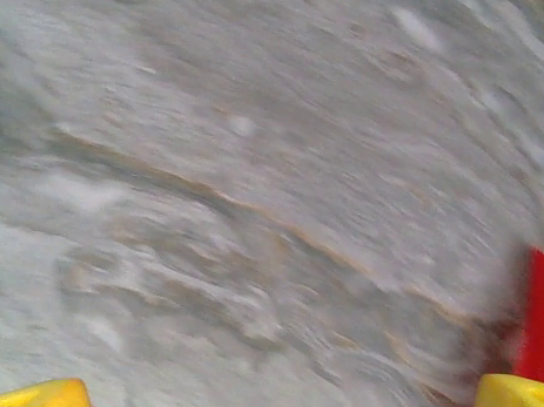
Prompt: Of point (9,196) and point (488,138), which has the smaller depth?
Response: point (9,196)

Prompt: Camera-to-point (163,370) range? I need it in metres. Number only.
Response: 0.200

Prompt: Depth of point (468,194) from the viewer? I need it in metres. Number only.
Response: 0.241

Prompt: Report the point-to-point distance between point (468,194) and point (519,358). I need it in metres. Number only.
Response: 0.087

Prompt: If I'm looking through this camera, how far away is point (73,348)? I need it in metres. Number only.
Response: 0.196

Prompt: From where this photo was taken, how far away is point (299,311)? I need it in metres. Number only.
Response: 0.214

